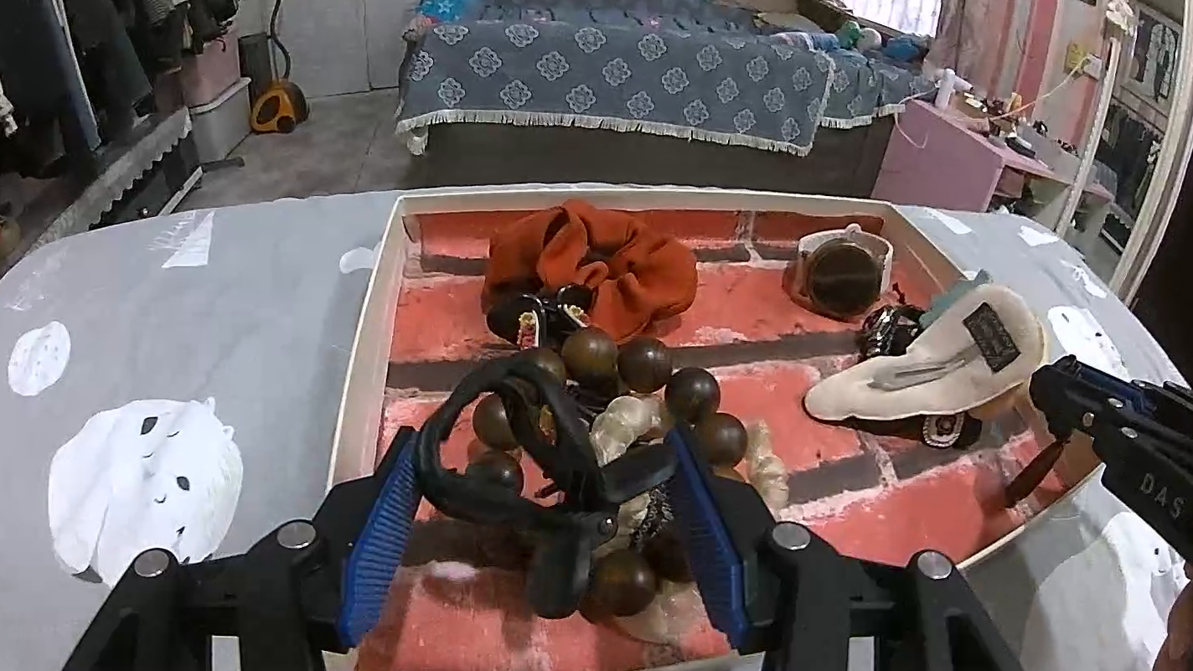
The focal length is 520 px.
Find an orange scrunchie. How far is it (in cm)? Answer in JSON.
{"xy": [641, 276], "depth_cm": 23.4}
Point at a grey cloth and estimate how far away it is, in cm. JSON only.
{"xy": [650, 64], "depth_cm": 131.4}
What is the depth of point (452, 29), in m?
1.183
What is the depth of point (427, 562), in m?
0.150
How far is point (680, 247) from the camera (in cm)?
23.6
